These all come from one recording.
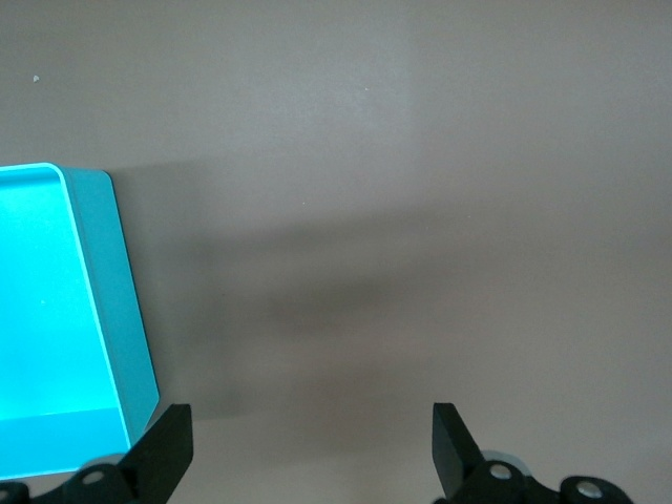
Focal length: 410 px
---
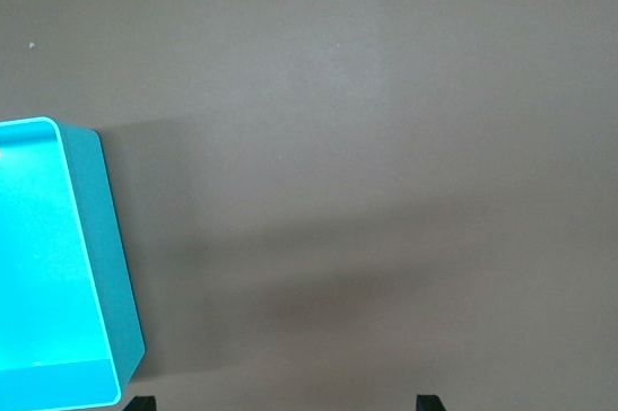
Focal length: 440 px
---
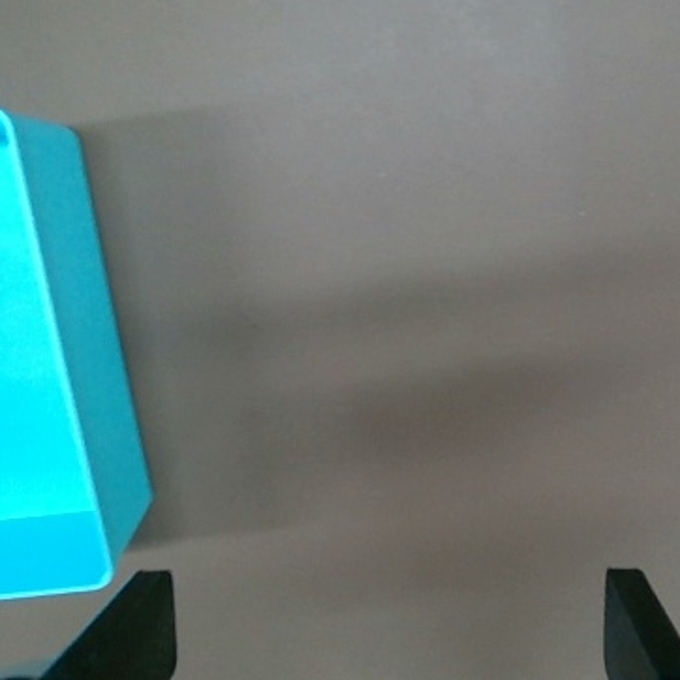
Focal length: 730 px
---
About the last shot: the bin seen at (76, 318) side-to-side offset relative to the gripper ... 9.1 inches to the left.
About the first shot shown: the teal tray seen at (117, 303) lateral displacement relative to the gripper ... 9.1 inches to the left.
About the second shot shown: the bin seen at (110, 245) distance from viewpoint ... 20.4 inches.
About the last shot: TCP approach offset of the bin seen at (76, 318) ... 12.6 inches.
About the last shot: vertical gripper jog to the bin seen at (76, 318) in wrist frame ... 1.1 inches up.
